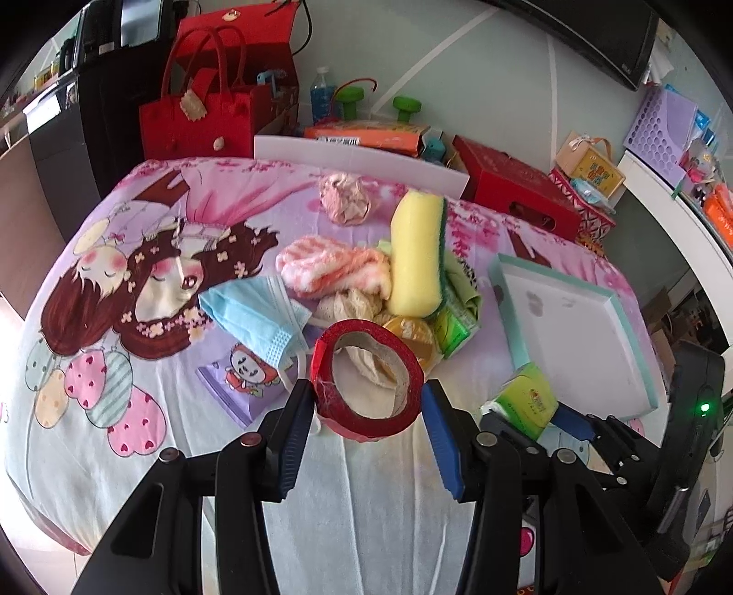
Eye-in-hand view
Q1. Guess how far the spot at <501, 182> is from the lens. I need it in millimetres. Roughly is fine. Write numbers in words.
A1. Five hundred five millimetres.

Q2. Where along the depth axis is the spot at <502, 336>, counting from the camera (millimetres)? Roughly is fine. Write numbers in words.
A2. Two hundred ninety-three millimetres.

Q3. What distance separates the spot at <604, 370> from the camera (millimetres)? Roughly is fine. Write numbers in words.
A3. Two hundred ninety millimetres.

